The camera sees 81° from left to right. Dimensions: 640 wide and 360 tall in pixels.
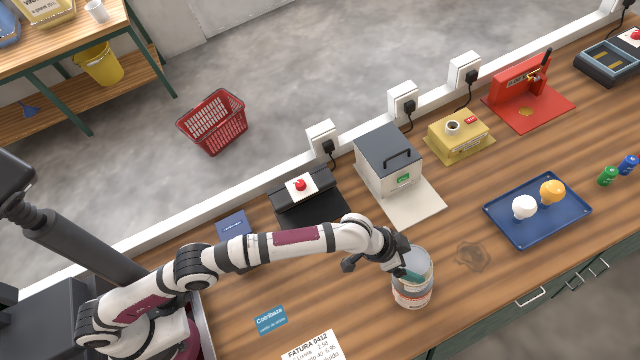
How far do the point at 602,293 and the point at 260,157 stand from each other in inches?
79.10

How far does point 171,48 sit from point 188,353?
3.041m

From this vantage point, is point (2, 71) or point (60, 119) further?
point (60, 119)

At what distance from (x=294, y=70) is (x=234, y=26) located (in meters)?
0.924

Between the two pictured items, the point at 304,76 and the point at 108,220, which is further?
the point at 304,76

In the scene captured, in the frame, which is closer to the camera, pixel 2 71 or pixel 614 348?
pixel 614 348

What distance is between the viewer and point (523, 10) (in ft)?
9.533

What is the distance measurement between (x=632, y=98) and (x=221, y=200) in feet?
4.521

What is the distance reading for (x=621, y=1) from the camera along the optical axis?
52.79 inches

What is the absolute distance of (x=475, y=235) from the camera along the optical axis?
1069 millimetres

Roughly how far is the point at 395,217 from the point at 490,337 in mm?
1006

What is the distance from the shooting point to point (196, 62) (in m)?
3.291

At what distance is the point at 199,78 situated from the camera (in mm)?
3159

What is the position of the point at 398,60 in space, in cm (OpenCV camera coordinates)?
(59.2, -90.1, 284.6)

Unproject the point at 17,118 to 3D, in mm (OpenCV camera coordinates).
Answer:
(-2342, -476, 2923)

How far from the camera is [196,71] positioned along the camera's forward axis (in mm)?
3220

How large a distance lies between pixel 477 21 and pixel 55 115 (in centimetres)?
331.0

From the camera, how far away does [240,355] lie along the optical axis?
3.290 ft

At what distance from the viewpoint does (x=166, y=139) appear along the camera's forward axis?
111.13 inches

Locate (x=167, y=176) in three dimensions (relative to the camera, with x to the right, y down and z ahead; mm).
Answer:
(-1057, -24, 2616)

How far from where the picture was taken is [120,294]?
70.1cm

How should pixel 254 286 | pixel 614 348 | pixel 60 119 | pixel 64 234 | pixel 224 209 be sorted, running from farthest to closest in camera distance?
pixel 60 119 > pixel 614 348 > pixel 224 209 > pixel 254 286 > pixel 64 234

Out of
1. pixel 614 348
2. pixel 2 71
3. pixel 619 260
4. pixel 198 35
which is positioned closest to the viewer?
pixel 614 348
